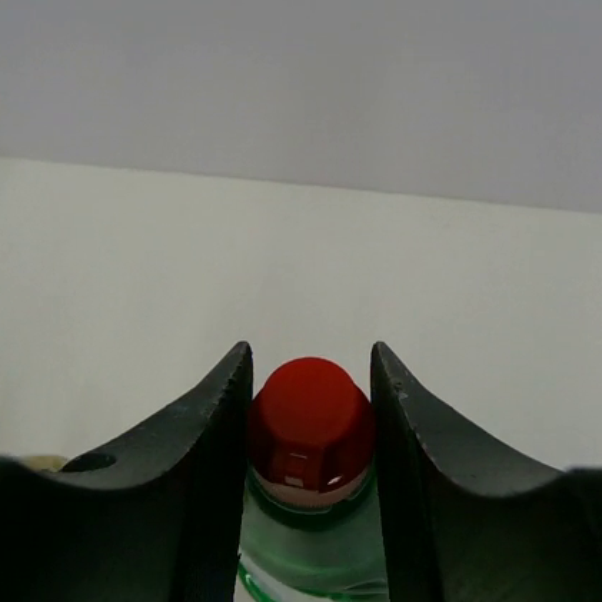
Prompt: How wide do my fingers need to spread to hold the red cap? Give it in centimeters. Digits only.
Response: 2.6

